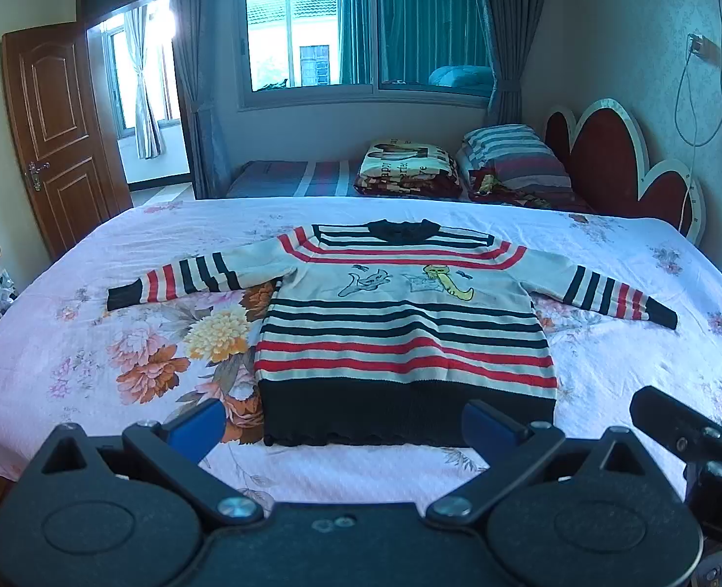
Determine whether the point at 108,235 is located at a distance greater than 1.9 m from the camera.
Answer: No.
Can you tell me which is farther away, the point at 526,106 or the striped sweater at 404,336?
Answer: point at 526,106
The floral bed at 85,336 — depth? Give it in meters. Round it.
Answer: 0.5
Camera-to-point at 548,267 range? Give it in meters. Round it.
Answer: 0.7
